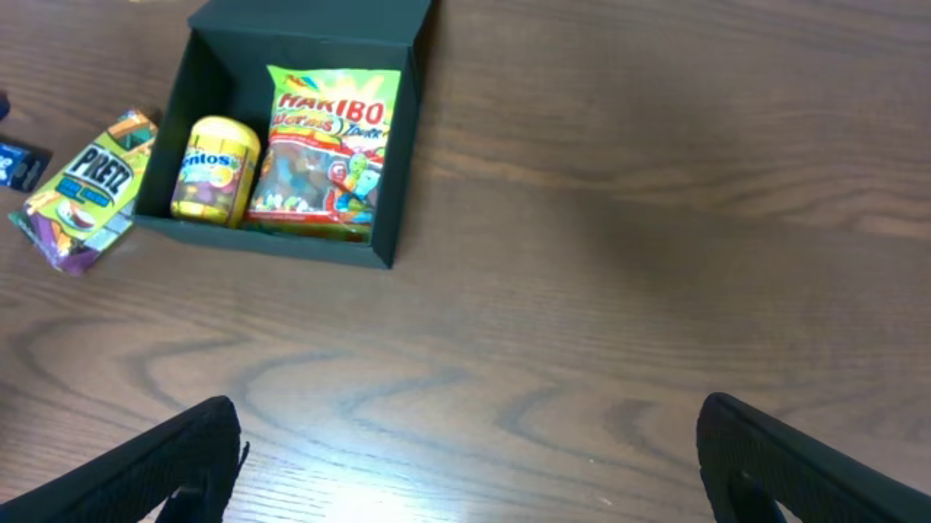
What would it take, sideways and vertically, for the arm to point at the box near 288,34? left 15.0 cm, then up 8.0 cm
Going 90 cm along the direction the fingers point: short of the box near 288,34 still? no
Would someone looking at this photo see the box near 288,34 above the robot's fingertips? yes
